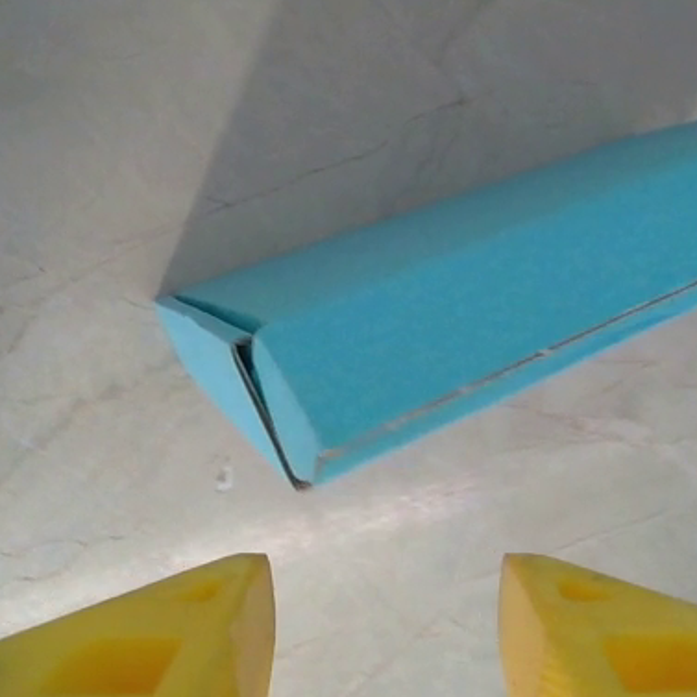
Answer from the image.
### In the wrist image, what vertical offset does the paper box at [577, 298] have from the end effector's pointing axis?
up 0.019 meters

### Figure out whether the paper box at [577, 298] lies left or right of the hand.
right

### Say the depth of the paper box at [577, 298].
0.128 meters

